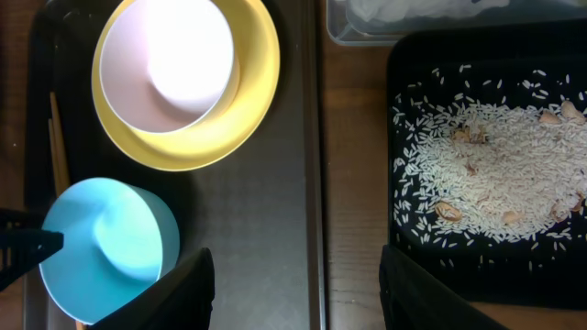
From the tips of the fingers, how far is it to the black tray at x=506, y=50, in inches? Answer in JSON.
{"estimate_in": 9.3}
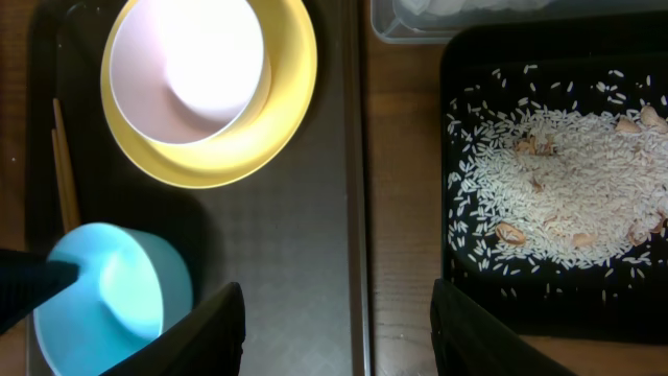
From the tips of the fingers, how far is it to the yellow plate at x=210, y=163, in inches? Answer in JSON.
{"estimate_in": 8.4}
